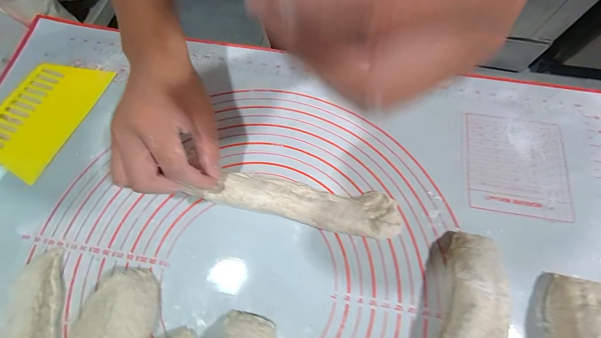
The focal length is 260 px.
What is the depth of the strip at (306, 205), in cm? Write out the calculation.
Opposite edges: (187, 187), (402, 220)
True size ≈ 22.7 cm
Size in pixels = √((402 - 187)² + (220 - 187)²) = 218 px
Depth = focal length · true size / size in pixels = 260 · 22.7 / 218 = 27.1 cm
